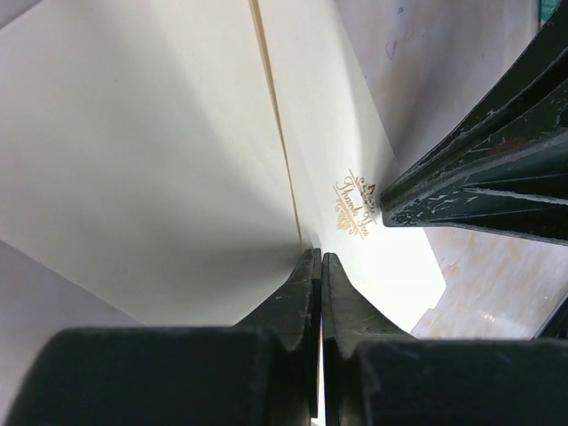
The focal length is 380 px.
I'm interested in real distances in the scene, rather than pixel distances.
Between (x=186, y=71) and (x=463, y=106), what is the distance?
0.457ft

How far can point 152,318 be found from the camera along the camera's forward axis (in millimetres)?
120

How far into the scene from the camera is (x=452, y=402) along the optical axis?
28 millimetres

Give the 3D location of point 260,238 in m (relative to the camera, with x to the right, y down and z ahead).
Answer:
(-0.008, 0.009, 0.134)

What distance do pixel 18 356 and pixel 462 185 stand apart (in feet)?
0.477

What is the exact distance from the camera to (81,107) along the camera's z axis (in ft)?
0.300

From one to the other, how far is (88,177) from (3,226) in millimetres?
20

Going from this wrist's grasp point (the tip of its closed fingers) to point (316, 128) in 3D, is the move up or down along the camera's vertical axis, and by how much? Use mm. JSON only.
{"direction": "up", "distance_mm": 49}

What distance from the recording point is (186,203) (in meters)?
0.113

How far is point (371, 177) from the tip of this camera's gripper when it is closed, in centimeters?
4.2

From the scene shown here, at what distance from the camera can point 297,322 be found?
0.262 ft

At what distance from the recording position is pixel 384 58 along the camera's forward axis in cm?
14.0

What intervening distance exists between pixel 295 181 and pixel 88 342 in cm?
10.5

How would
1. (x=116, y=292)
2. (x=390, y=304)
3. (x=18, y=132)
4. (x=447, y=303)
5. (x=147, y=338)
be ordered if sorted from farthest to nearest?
1. (x=447, y=303)
2. (x=390, y=304)
3. (x=116, y=292)
4. (x=18, y=132)
5. (x=147, y=338)

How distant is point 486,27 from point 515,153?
9.2 cm

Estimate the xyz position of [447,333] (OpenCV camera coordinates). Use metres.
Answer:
(0.118, 0.087, 0.266)

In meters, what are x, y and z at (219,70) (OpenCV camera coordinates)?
(-0.017, -0.039, 0.106)

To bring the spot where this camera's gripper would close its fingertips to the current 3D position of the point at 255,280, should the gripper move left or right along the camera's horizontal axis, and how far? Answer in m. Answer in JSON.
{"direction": "left", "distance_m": 0.024}

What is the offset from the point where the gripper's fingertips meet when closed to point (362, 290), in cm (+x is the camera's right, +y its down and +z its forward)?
(2.4, 1.8, 3.3)

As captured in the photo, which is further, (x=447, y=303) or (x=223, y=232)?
(x=447, y=303)

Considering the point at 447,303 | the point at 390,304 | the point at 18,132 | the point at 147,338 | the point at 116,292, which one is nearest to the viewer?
the point at 147,338

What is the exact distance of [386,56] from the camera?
141 mm

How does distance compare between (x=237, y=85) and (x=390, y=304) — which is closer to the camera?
(x=237, y=85)

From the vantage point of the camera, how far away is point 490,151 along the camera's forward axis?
120mm

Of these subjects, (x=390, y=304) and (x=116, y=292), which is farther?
(x=390, y=304)

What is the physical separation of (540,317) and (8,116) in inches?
19.86

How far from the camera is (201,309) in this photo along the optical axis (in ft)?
0.421
